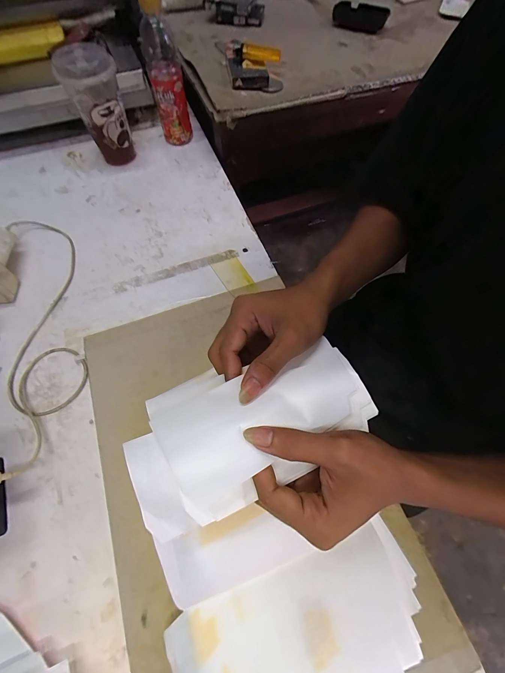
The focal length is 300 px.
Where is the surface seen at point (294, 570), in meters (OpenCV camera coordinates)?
(0.039, 0.216, 0.274)

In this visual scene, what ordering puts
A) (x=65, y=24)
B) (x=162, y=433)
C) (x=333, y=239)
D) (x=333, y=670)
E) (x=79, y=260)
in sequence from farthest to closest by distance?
(x=333, y=239) → (x=65, y=24) → (x=79, y=260) → (x=333, y=670) → (x=162, y=433)

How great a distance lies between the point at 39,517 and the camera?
307mm

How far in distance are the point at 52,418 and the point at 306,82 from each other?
0.667 m

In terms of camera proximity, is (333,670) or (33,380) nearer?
(333,670)

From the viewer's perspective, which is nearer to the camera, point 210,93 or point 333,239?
point 210,93

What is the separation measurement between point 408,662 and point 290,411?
24.2 centimetres

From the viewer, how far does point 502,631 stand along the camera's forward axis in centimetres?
79.9

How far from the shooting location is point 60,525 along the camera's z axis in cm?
30.2

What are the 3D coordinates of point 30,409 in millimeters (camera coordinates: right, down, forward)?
(-265, 88, 353)

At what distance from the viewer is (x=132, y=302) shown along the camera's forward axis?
42.1 centimetres

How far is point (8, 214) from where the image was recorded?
20.55 inches

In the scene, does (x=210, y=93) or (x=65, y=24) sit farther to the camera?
(x=65, y=24)

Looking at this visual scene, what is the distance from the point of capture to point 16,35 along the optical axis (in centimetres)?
53.7

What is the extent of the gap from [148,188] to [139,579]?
0.555 meters

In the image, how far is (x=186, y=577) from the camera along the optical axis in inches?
9.78

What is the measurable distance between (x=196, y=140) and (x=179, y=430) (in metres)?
0.612

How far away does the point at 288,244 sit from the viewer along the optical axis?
1421 mm

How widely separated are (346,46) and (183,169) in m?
0.416

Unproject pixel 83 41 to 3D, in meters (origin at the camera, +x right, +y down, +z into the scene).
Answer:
(-0.286, -0.497, 0.500)

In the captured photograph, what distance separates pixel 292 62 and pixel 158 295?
528 millimetres

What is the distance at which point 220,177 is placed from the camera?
549 millimetres

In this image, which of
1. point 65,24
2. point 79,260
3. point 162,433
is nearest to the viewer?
point 162,433
